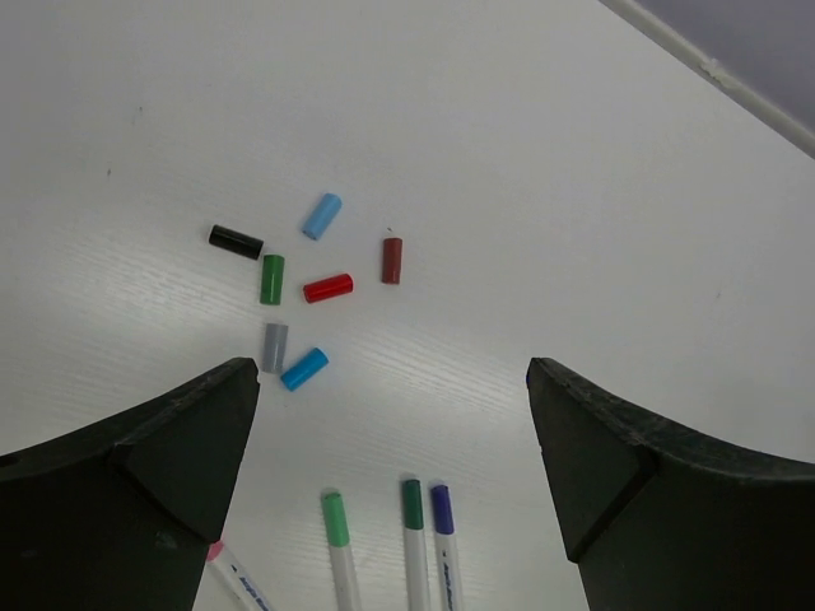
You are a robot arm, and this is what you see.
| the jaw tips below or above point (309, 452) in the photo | above |
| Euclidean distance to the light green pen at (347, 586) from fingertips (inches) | 9.1 |
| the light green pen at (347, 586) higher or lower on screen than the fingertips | lower |
